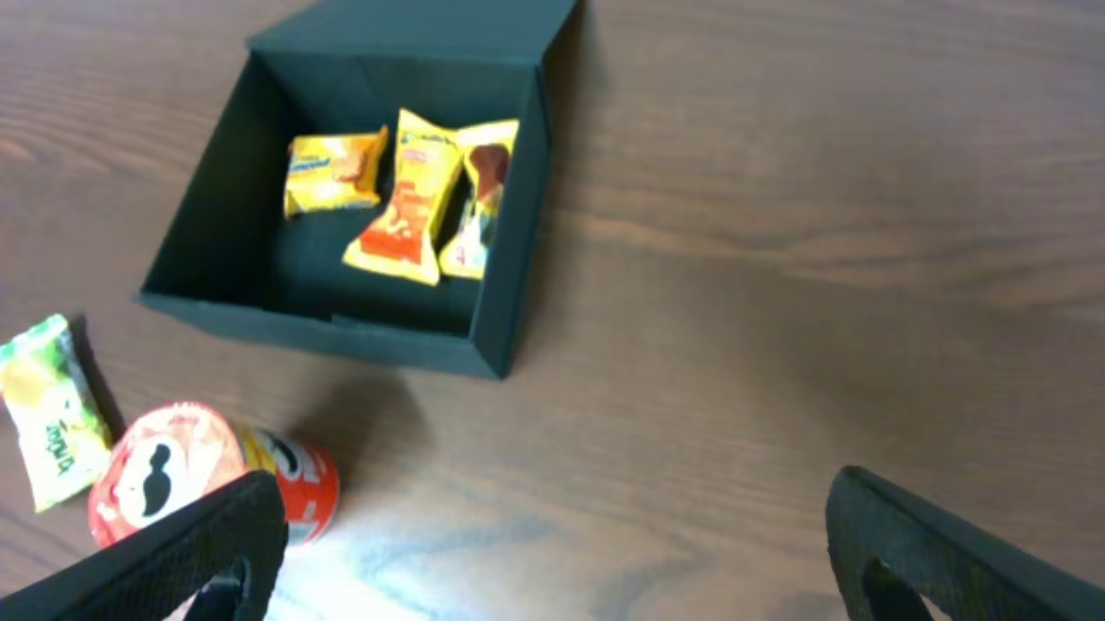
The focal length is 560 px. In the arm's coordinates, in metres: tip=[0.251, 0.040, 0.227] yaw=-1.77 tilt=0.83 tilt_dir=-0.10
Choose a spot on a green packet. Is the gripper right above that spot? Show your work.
Green packet: pixel (44, 387)
Spot straight below the gripper: (594, 532)
Offset right in the picture: about -0.349 m
Offset up in the picture: about 0.084 m
Picture right, in the arm's axes = (cos(yaw), sin(yaw)) = (cos(-1.77), sin(-1.77)) = (-0.198, -0.980)
Picture up, in the arm's axes = (-sin(yaw), cos(yaw)) = (0.980, -0.198)
Move = offset right * picture right + offset up * picture up = -0.349 * (-0.198, -0.980) + 0.084 * (0.980, -0.198) = (0.151, 0.325) m
New position = tip + move = (0.251, 0.040) + (0.151, 0.325) = (0.402, 0.365) m
Length of the move = sqrt(0.151^2 + 0.325^2) = 0.358 m
Lined up (within 0.02 m)? 0.358 >= 0.02, so no
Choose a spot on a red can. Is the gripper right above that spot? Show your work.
Red can: pixel (182, 454)
Spot straight below the gripper: (594, 532)
Offset right in the picture: about -0.182 m
Offset up in the picture: about 0.029 m
Picture right, in the arm's axes = (cos(yaw), sin(yaw)) = (cos(-1.77), sin(-1.77)) = (-0.198, -0.980)
Picture up, in the arm's axes = (-sin(yaw), cos(yaw)) = (0.980, -0.198)
Move = offset right * picture right + offset up * picture up = -0.182 * (-0.198, -0.980) + 0.029 * (0.980, -0.198) = (0.064, 0.173) m
New position = tip + move = (0.251, 0.040) + (0.064, 0.173) = (0.315, 0.213) m
Length of the move = sqrt(0.064^2 + 0.173^2) = 0.184 m
Lined up (within 0.02 m)? 0.184 >= 0.02, so no
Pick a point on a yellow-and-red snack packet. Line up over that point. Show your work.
Yellow-and-red snack packet: pixel (486, 140)
Spot straight below the gripper: (594, 532)
Offset right in the picture: about -0.064 m
Offset up in the picture: about 0.241 m
Picture right, in the arm's axes = (cos(yaw), sin(yaw)) = (cos(-1.77), sin(-1.77)) = (-0.198, -0.980)
Picture up, in the arm's axes = (-sin(yaw), cos(yaw)) = (0.980, -0.198)
Move = offset right * picture right + offset up * picture up = -0.064 * (-0.198, -0.980) + 0.241 * (0.980, -0.198) = (0.249, 0.015) m
New position = tip + move = (0.251, 0.040) + (0.249, 0.015) = (0.500, 0.055) m
Length of the move = sqrt(0.249^2 + 0.015^2) = 0.249 m
Lined up before the move (within 0.02 m)? 0.249 >= 0.02, so no
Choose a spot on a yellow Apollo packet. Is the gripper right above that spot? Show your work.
Yellow Apollo packet: pixel (389, 250)
Spot straight below the gripper: (594, 532)
Offset right in the picture: about -0.126 m
Offset up in the picture: about 0.167 m
Picture right, in the arm's axes = (cos(yaw), sin(yaw)) = (cos(-1.77), sin(-1.77)) = (-0.198, -0.980)
Picture up, in the arm's axes = (-sin(yaw), cos(yaw)) = (0.980, -0.198)
Move = offset right * picture right + offset up * picture up = -0.126 * (-0.198, -0.980) + 0.167 * (0.980, -0.198) = (0.189, 0.090) m
New position = tip + move = (0.251, 0.040) + (0.189, 0.090) = (0.440, 0.130) m
Length of the move = sqrt(0.189^2 + 0.090^2) = 0.209 m
Lined up (within 0.02 m)? 0.209 >= 0.02, so no
